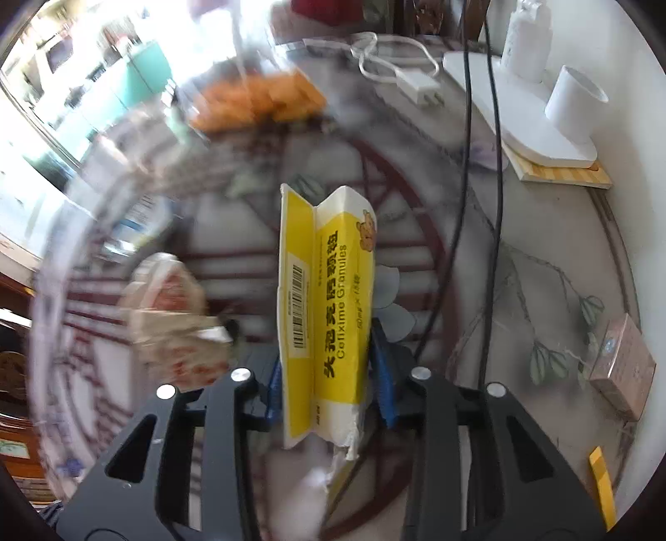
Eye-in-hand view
Can you estimate how wide the yellow carton actually is (inches)?

1.4

